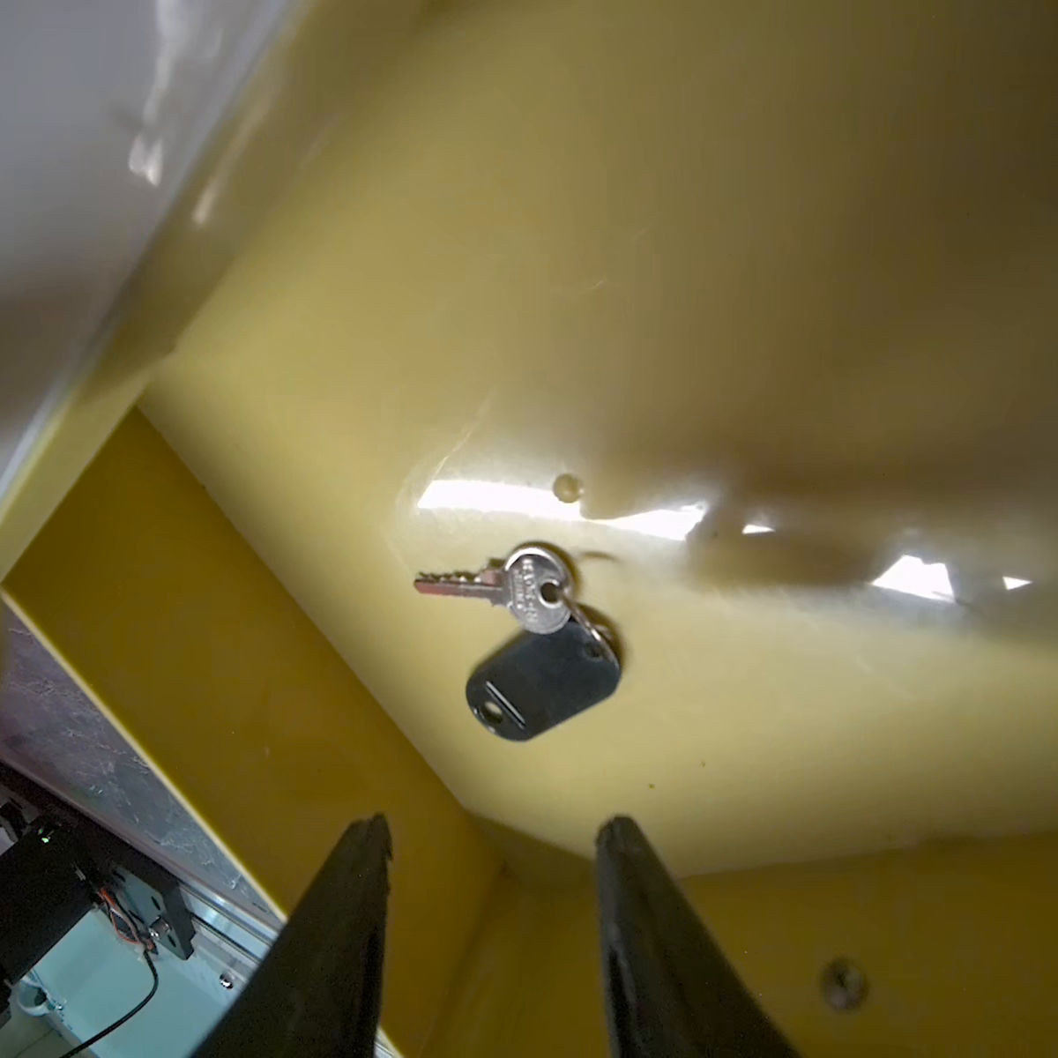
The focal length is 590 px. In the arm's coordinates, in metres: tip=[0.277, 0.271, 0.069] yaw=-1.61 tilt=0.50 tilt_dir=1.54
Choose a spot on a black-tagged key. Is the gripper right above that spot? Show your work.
Black-tagged key: at (555, 674)
Spot straight below the gripper: (592, 666)
Offset right in the image: about -0.009 m
Offset up in the image: about -0.005 m
Image right, in the arm's axes = (cos(yaw), sin(yaw)) = (cos(-1.61), sin(-1.61)) = (-0.039, -0.999)
Image up, in the arm's axes = (-sin(yaw), cos(yaw)) = (0.999, -0.039)
Move = offset right * image right + offset up * image up = -0.009 * (-0.039, -0.999) + (-0.005) * (0.999, -0.039) = (-0.005, 0.009) m
New position = tip + move = (0.277, 0.271) + (-0.005, 0.009) = (0.272, 0.280) m
Length of the move = sqrt((-0.005)^2 + 0.009^2) = 0.010 m
Lined up (within 0.02 m)? 0.010 < 0.02, so yes
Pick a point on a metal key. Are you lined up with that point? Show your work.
Metal key: at (525, 585)
Spot straight below the gripper: (592, 666)
Offset right in the image: about -0.017 m
Offset up in the image: about 0.015 m
Image right, in the arm's axes = (cos(yaw), sin(yaw)) = (cos(-1.61), sin(-1.61)) = (-0.039, -0.999)
Image up, in the arm's axes = (-sin(yaw), cos(yaw)) = (0.999, -0.039)
Move = offset right * image right + offset up * image up = -0.017 * (-0.039, -0.999) + 0.015 * (0.999, -0.039) = (0.016, 0.016) m
New position = tip + move = (0.277, 0.271) + (0.016, 0.016) = (0.293, 0.287) m
Length of the move = sqrt(0.016^2 + 0.016^2) = 0.023 m
Lined up (within 0.02 m)? 0.023 >= 0.02, so no
